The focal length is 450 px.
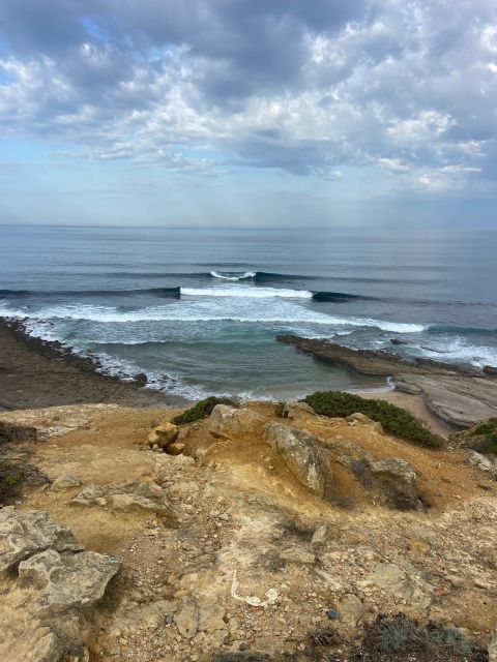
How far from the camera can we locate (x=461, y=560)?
662 centimetres

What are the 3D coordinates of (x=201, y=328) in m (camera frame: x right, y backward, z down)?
(-2.92, -28.20, -0.16)

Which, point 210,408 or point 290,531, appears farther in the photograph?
point 210,408

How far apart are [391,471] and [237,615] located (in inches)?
171

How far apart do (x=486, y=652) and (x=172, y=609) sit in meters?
3.28

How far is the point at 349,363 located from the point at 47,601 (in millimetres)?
19378

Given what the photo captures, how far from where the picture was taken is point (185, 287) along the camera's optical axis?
146 feet

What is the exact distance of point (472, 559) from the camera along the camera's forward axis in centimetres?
666

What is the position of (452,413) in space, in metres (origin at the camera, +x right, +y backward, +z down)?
(7.84, -17.45, 3.16)

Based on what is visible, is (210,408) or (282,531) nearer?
(282,531)

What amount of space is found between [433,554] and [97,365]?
17.7 m

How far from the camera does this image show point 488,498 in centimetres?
870

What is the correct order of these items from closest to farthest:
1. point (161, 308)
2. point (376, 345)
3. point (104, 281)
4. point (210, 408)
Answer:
point (210, 408), point (376, 345), point (161, 308), point (104, 281)

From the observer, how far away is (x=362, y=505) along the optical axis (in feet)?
25.3

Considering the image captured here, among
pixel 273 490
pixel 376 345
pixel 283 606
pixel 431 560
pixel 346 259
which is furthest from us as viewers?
pixel 346 259

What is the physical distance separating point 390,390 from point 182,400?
29.7 ft

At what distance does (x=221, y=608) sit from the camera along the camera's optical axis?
5.05 metres

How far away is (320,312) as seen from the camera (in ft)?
117

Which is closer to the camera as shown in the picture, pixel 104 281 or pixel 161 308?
pixel 161 308

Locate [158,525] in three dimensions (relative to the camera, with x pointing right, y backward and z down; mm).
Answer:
(-1288, -6543, 2807)

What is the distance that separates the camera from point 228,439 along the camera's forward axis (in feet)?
30.5

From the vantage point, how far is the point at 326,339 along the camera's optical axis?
87.7 feet

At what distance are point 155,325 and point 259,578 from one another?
960 inches
